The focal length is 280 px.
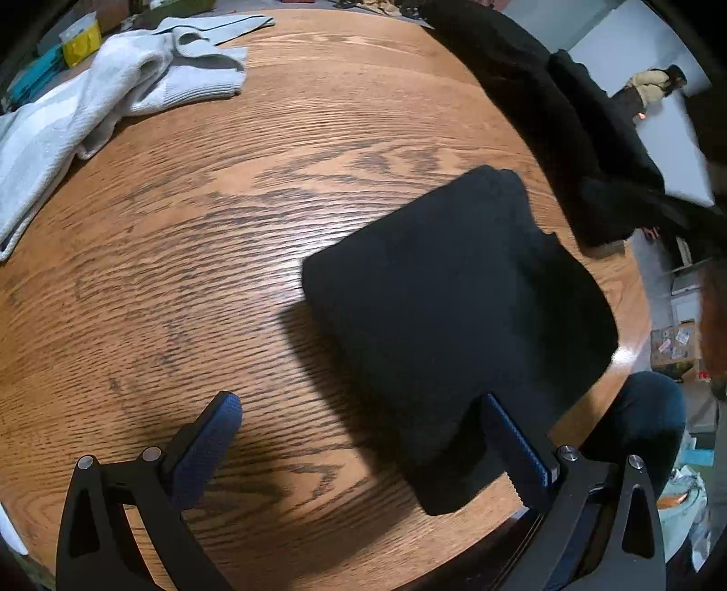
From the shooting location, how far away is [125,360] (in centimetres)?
12.4

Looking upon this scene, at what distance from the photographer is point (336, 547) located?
13.5 cm
